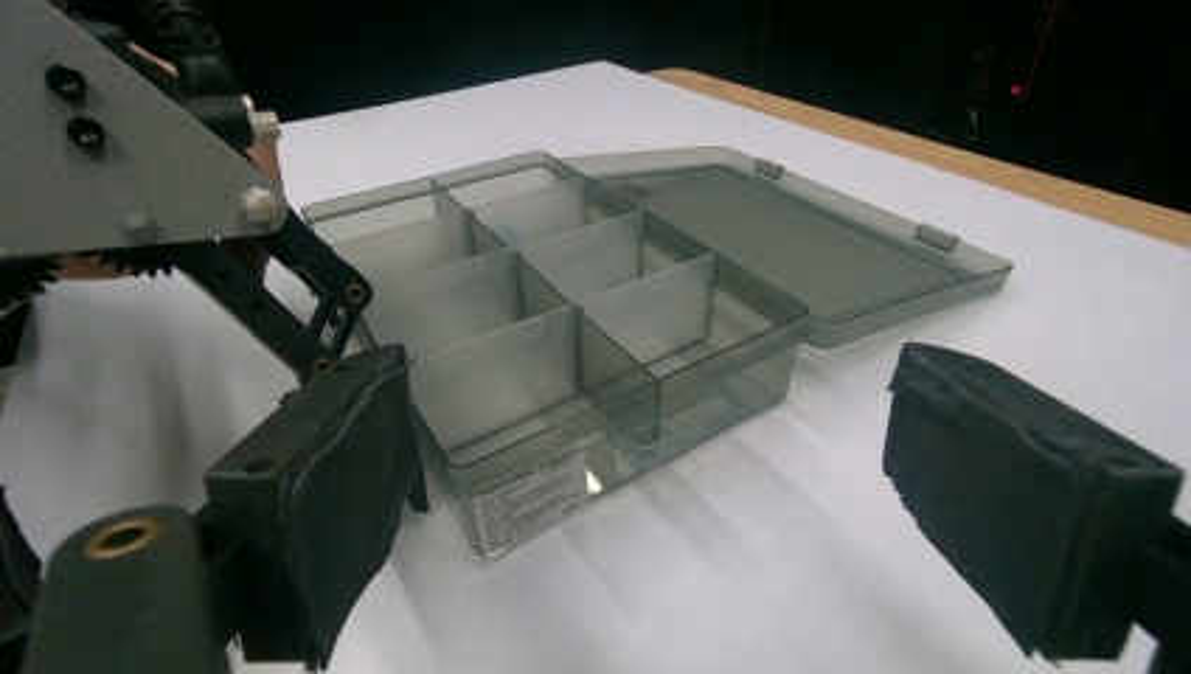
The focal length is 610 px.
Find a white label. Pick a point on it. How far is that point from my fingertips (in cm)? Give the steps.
Where the fingertips would meet: pixel (642, 384), depth ≈ 11.2 cm
White label: pixel (535, 498), depth ≈ 17.5 cm
Ahead = object depth − fingertip depth = 17.5 − 11.2 = 6.3 cm
Right of the fingertips ≈ -2.6 cm
Down from the fingertips ≈ 3.7 cm
Total distance = √(ahead² + right² + down²) = √(6.3² + (-2.6)² + 3.7²) = 7.8 cm
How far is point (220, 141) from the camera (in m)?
0.104
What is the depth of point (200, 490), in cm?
20.5
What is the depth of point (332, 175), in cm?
42.9
